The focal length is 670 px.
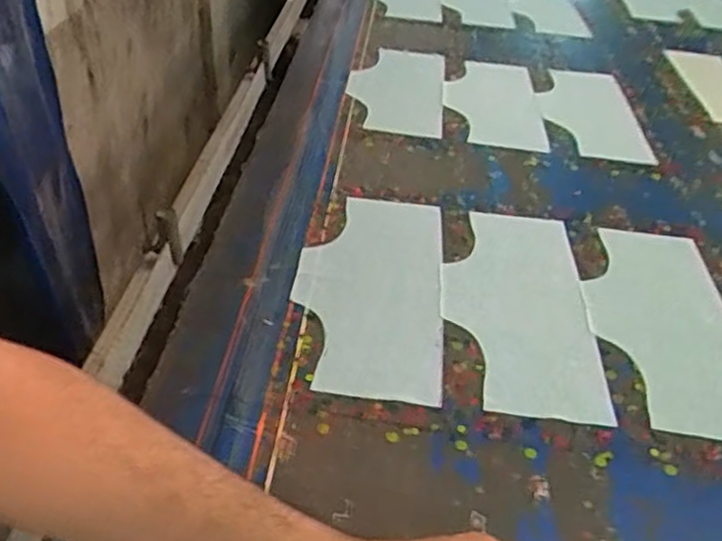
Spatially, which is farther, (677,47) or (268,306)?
(677,47)

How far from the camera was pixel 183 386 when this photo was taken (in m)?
0.58

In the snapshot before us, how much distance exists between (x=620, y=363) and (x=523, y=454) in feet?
0.54

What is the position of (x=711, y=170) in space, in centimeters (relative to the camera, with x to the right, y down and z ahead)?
(54.4, -15.4, 104.3)

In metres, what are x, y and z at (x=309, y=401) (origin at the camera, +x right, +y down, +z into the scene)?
(-0.044, 0.111, 0.572)

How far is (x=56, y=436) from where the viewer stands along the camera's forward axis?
1.170 ft

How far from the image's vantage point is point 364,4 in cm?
146.7

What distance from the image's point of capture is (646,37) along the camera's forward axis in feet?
5.21

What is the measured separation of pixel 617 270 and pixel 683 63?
0.96m

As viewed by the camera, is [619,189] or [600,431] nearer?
[600,431]

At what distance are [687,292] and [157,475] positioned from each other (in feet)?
2.03

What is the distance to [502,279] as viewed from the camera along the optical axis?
73.0 cm

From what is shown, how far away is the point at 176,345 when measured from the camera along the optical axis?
629 millimetres

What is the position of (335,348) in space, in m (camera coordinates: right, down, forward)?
(-0.024, 0.072, 0.625)

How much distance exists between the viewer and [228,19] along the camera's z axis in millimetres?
2055

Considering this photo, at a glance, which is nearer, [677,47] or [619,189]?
[619,189]

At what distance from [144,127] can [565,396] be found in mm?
1501

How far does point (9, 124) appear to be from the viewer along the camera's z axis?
989mm

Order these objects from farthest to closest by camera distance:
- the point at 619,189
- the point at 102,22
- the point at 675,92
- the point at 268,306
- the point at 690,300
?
the point at 102,22
the point at 675,92
the point at 619,189
the point at 690,300
the point at 268,306

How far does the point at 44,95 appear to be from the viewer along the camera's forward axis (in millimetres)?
1099

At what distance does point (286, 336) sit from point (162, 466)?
0.854 ft

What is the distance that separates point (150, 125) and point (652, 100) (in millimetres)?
1256

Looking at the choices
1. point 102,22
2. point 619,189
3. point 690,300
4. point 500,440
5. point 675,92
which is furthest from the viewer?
point 102,22
